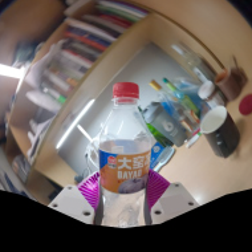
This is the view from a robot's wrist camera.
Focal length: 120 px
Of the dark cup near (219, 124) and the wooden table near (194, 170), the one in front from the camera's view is the dark cup.
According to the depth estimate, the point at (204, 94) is 13.4 inches from the camera.
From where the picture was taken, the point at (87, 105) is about 19.4 inches away.
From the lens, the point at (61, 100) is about 18.0 inches away.
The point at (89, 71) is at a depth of 14.8 inches.
